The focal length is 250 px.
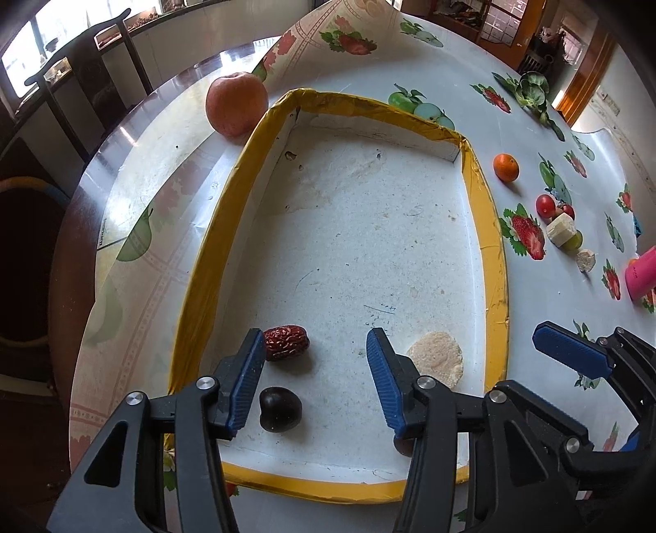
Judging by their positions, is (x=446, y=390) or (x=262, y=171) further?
(x=262, y=171)

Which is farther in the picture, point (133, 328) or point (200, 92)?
point (200, 92)

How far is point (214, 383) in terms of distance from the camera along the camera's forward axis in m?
0.07

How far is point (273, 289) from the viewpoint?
16.8cm

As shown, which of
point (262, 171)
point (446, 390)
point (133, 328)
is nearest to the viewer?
point (446, 390)

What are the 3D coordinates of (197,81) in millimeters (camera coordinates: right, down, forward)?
(-234, -374, 360)

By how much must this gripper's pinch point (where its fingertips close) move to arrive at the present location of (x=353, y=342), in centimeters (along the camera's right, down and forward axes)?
(2.5, 1.3, 2.6)

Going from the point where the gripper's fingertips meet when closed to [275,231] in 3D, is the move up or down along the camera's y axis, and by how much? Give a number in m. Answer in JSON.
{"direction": "up", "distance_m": 0.063}

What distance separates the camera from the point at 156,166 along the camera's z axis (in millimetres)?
262

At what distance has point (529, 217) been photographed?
0.708ft

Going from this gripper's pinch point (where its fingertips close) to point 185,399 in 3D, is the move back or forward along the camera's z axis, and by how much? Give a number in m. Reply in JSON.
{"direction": "back", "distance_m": 0.065}

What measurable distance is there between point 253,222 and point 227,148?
4.42 inches

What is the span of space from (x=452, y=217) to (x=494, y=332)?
110 millimetres

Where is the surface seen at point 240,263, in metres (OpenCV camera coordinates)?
(-0.053, -0.004, 0.173)

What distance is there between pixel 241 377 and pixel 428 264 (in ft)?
0.51

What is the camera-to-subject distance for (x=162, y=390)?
0.449 feet

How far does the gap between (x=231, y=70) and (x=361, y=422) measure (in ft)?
1.91

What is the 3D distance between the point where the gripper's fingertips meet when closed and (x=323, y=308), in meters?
0.04

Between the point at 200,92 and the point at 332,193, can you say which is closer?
the point at 332,193

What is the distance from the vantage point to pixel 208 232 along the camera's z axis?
131mm

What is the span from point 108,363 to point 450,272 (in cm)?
25.3

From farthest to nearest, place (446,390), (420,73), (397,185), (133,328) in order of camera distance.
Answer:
(420,73)
(397,185)
(133,328)
(446,390)

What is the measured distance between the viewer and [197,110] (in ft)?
1.02

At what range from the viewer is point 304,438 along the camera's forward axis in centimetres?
13.0

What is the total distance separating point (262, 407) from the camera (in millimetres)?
121

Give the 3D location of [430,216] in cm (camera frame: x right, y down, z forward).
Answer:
(10.0, -4.6, 19.9)

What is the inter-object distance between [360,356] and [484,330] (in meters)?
0.10
